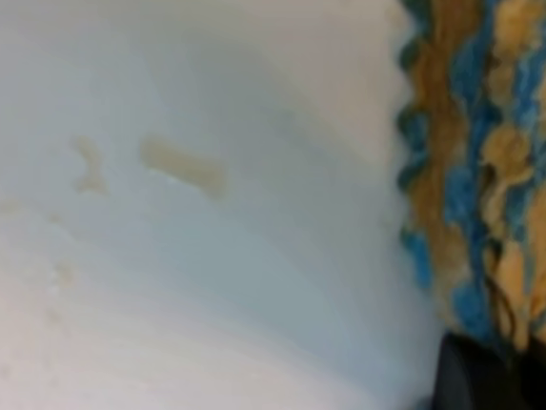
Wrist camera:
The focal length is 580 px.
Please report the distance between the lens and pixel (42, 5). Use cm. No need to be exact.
9 cm
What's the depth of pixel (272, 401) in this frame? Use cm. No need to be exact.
13 cm
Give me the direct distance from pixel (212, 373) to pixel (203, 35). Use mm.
68 mm
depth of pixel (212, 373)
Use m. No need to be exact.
0.12 m
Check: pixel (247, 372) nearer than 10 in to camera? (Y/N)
Y
